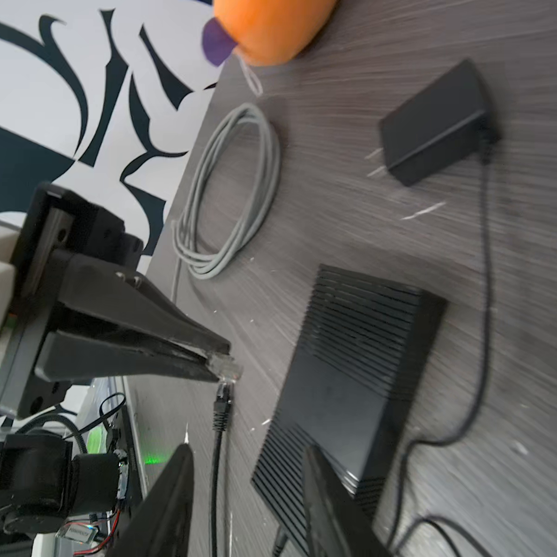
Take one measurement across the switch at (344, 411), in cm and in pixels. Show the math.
Actual size ≈ 7.0 cm
Edge pixels: (281, 391), (402, 431)
Apparent size = √((402 - 281)² + (431 - 391)²) = 127 px
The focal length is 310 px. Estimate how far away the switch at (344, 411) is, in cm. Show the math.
Depth = focal length × actual size / apparent size = 310 × 7.0 / 127 = 17.1 cm
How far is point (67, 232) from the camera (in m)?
0.151
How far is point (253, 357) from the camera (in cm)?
27.1
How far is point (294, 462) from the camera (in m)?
0.178
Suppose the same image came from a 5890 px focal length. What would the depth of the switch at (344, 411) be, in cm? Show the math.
Depth = focal length × actual size / apparent size = 5890 × 7.0 / 127 = 324.6 cm
